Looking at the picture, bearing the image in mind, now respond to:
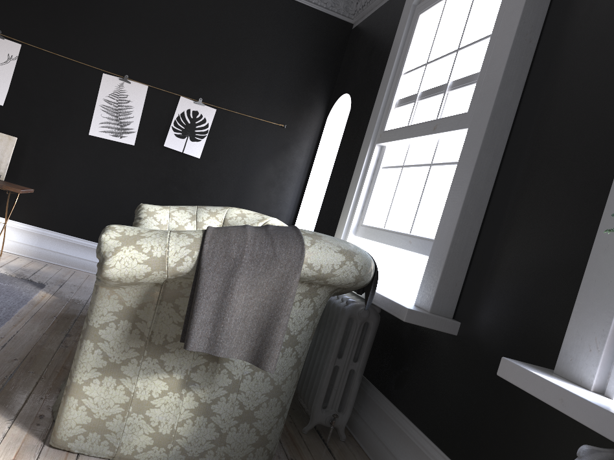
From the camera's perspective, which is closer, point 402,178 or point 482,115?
point 482,115

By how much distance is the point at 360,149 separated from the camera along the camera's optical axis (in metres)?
5.08

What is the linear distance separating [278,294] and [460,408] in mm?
1068

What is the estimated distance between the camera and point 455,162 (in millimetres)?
3260

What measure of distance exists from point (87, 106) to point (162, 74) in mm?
849

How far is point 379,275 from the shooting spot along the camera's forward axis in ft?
15.2

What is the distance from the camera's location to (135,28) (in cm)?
606

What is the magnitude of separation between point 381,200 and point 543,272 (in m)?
1.93

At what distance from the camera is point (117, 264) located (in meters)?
2.07

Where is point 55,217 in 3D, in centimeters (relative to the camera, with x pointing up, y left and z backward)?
(13, 263, -601)

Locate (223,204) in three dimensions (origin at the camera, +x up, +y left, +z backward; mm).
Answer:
(289, 938, -6429)

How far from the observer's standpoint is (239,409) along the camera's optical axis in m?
2.46

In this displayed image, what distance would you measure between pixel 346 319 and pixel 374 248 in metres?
1.41

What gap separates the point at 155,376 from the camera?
233 centimetres

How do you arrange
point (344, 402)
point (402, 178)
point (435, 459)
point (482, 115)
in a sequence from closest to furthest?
point (435, 459), point (482, 115), point (344, 402), point (402, 178)

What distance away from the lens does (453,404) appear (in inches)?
105

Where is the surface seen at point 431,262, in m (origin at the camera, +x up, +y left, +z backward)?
(-0.17, -0.64, -2.98)

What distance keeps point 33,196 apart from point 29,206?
0.38ft

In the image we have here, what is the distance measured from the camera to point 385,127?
4.33 metres

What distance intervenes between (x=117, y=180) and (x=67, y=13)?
1750 millimetres

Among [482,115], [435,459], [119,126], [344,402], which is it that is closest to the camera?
[435,459]

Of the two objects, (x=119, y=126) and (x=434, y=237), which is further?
(x=119, y=126)

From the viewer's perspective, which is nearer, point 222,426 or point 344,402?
point 222,426
